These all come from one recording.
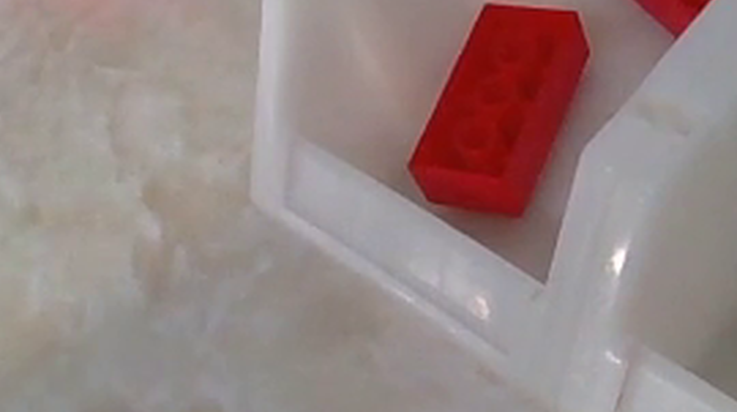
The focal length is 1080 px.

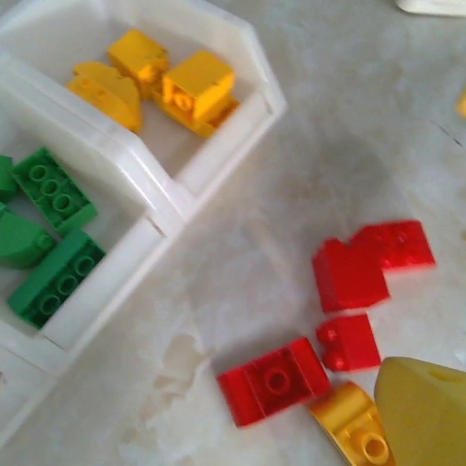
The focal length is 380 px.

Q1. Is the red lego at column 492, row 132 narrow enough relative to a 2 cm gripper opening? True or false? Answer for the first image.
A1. false

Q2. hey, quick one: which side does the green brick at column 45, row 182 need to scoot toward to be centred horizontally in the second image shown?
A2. right

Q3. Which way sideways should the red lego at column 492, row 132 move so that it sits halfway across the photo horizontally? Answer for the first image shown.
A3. left

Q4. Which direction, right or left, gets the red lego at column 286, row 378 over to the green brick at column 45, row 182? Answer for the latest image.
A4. left

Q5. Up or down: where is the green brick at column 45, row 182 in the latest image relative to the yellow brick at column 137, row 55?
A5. down

